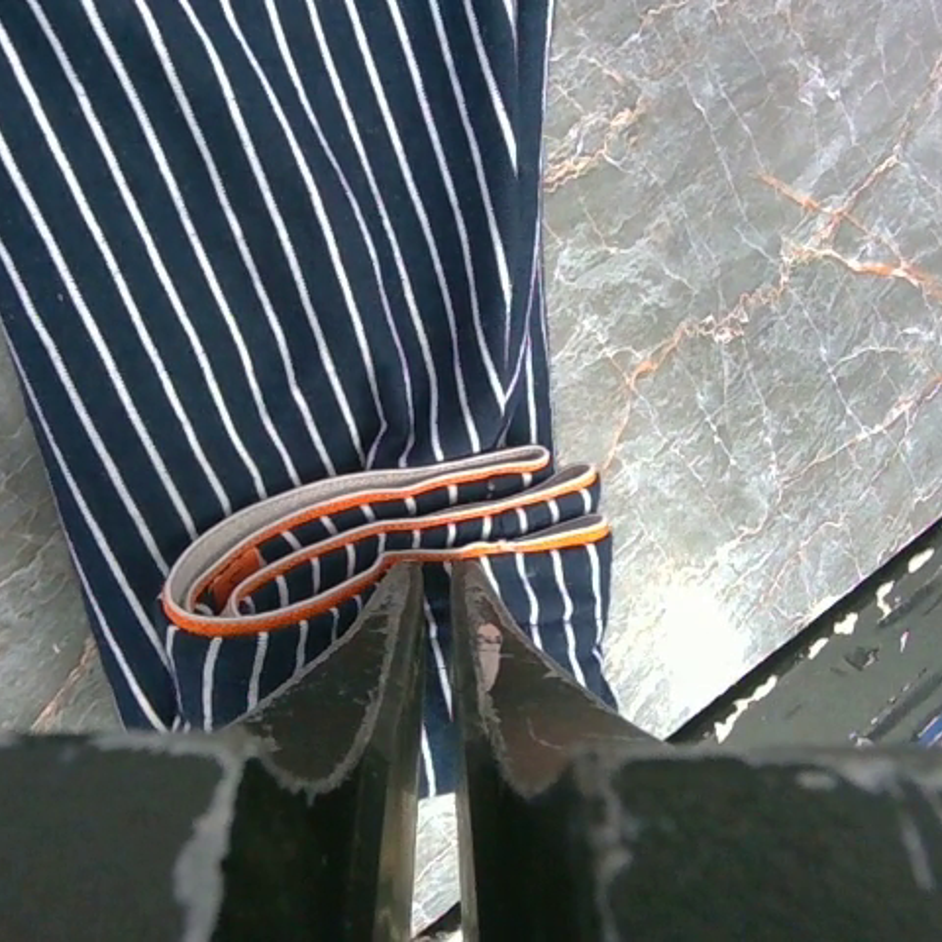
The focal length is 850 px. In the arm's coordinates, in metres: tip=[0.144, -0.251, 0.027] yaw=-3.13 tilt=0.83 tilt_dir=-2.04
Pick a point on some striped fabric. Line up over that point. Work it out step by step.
Striped fabric: at (244, 167)
Spot straight below the gripper: (389, 553)
Offset right in the image ≈ -0.027 m
Offset up in the image ≈ 0.069 m
Image right, in the arm's axes = (cos(yaw), sin(yaw)) = (cos(-3.13), sin(-3.13)) = (-1.000, -0.012)
Image up, in the arm's axes = (-sin(yaw), cos(yaw)) = (0.012, -1.000)
Move = offset right · image right + offset up · image up = -0.027 · (-1.000, -0.012) + 0.069 · (0.012, -1.000) = (0.028, -0.069) m
Target = tip + move = (0.144, -0.251) + (0.028, -0.069) = (0.172, -0.320) m
Distance to move = √(0.028² + (-0.069)²) = 0.074 m
Lined up to begin with (within 0.02 m)? 0.074 ≥ 0.02, so no
